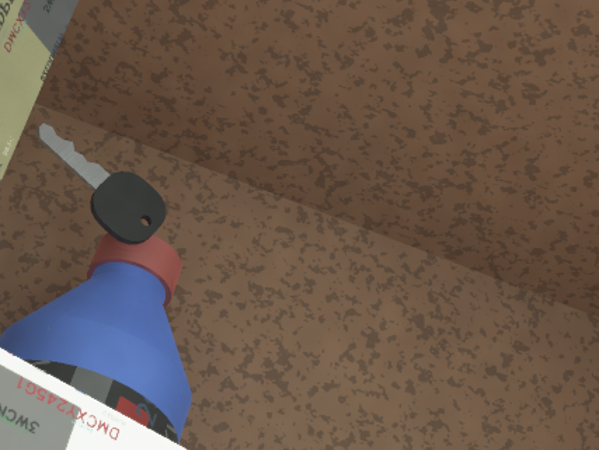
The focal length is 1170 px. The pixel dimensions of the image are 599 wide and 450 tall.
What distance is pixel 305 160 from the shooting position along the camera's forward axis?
465 mm

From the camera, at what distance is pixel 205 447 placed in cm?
41.1

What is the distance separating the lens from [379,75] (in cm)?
42.2

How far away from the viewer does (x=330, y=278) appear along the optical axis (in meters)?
0.47

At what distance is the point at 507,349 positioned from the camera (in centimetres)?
47.7

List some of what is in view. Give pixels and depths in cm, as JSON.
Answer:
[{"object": "key", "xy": [111, 192], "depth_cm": 39.3}]

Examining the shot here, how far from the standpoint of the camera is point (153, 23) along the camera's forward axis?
0.43 metres

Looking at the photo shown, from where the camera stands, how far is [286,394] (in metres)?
0.43
